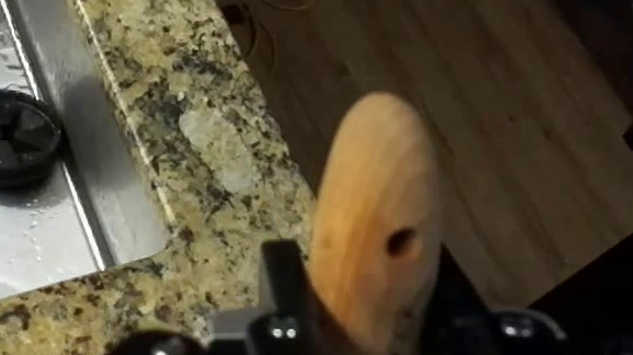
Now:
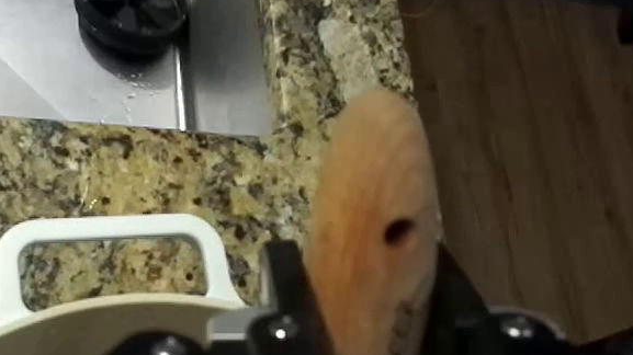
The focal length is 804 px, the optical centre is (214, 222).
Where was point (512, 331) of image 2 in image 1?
on the gripper
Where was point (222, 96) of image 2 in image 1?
[117, 204]
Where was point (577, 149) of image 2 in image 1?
[498, 83]
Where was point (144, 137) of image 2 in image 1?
[38, 300]
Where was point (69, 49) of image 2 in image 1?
out of view
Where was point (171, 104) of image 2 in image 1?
[74, 220]
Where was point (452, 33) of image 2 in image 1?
[345, 11]
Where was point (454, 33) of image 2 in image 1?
[347, 10]
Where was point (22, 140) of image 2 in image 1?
out of view
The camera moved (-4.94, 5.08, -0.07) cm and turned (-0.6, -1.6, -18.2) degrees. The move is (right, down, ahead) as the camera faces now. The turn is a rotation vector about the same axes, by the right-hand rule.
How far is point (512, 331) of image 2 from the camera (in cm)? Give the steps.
In image 1: it moves with the camera, so can't triangulate
Depth ≈ 12.6 cm
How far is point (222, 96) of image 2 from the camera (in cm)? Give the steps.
In image 1: (117, 204)
Lens distortion: small
With the camera's turn undone = (117, 204) rotated by (0.6, 1.6, 18.2) degrees = (151, 170)
Disparity in y = 170 - 96 = 74 px
Pixels from centre = 170 - 222 = -52 px
Depth = (focal length * move down - pixels from centre * move ahead) / disparity = (804 * 5.08 - (-52) * (-0.07)) / 74 = (4084.32 - 3.64) / 74 = 4080.68 / 74 = 55.1 cm
